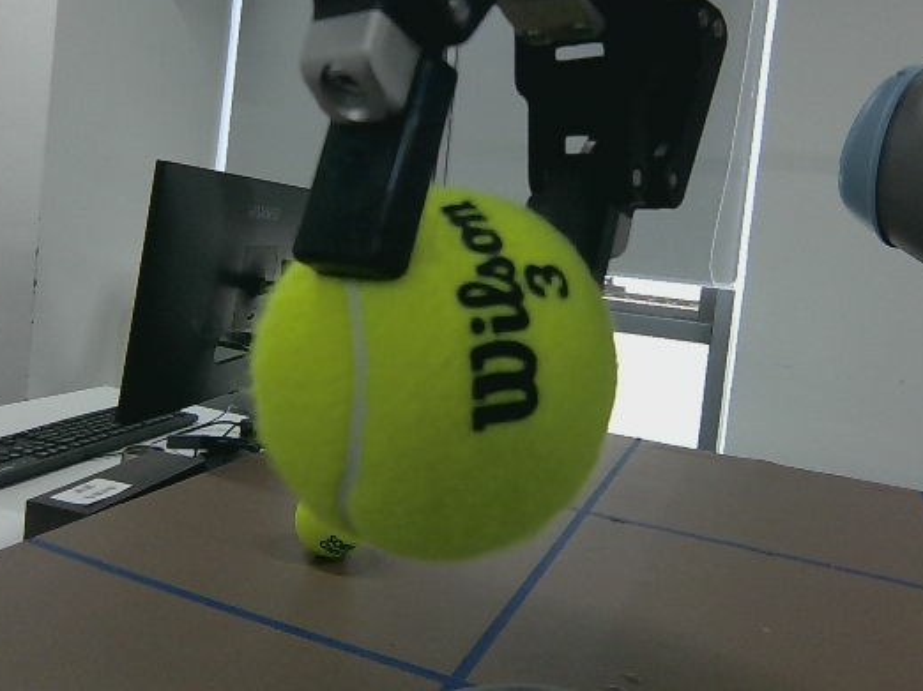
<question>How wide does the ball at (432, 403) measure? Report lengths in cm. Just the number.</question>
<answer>6.9</answer>
